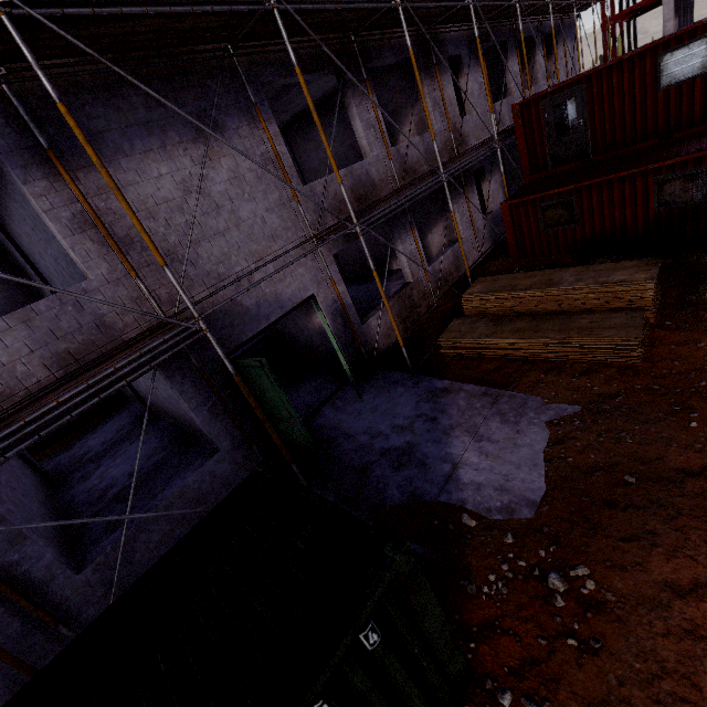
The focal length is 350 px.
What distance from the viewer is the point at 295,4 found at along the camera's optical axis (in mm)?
6309

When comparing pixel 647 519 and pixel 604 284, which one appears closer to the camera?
pixel 647 519

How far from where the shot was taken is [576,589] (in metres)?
4.36

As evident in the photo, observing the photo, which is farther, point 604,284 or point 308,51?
point 308,51

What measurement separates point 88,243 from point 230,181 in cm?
299

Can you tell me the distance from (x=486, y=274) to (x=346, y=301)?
632 centimetres

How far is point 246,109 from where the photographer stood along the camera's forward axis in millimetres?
7590

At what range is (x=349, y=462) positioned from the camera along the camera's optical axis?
7508 mm

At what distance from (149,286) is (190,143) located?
2.93 metres

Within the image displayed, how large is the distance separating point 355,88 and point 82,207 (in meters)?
7.77

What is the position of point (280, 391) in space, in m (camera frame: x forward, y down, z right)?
(6.98, 0.75, -1.45)

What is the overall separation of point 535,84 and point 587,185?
1388 centimetres

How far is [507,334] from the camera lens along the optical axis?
8539mm

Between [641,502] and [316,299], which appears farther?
[316,299]

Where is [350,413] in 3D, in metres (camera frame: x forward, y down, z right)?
(8.86, 1.51, -0.07)

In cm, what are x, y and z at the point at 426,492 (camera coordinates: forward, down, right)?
(631, 247, 131)

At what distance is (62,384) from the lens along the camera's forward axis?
5.25 m

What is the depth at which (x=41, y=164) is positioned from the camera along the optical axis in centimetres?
535

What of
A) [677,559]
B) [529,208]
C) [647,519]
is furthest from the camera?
[529,208]

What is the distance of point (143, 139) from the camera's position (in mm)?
6266

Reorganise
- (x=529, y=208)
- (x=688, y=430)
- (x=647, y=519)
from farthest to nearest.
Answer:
(x=529, y=208) > (x=688, y=430) > (x=647, y=519)

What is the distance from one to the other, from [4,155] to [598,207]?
13.4 meters

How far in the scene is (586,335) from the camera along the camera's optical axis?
24.2ft
